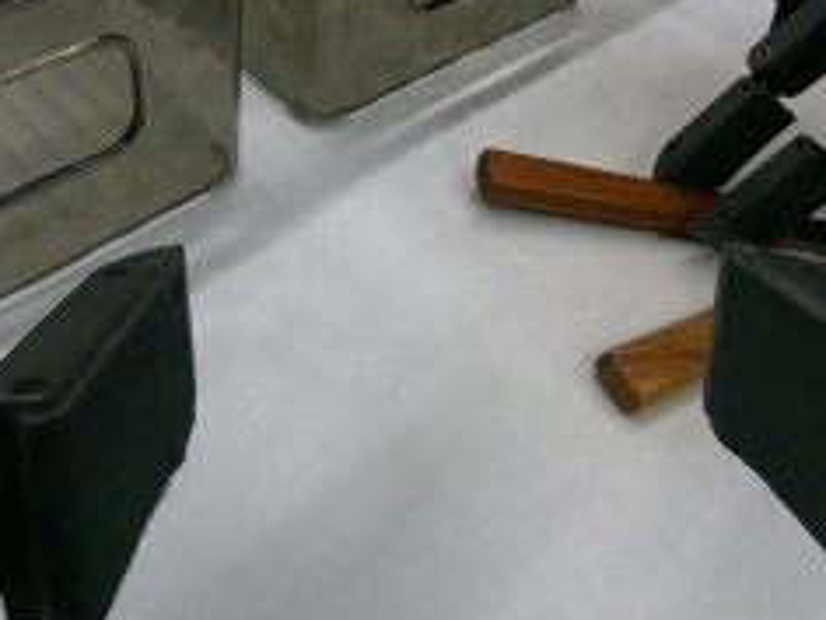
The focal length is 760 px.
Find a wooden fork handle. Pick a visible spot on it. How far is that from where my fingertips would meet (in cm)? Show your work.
Where the fingertips would meet: at (456, 289), depth ≈ 11.4 cm
Wooden fork handle: at (523, 180), depth ≈ 22.2 cm
Ahead = object depth - fingertip depth = 22.2 - 11.4 = 10.8 cm
Right of the fingertips ≈ 2.9 cm
Down from the fingertips ≈ -2.5 cm
Total distance = √(ahead² + right² + down²) = √(10.8² + 2.9² + (-2.5)²) = 11.5 cm
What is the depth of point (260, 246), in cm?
20.6
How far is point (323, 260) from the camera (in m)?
0.21
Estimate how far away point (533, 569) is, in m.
0.16
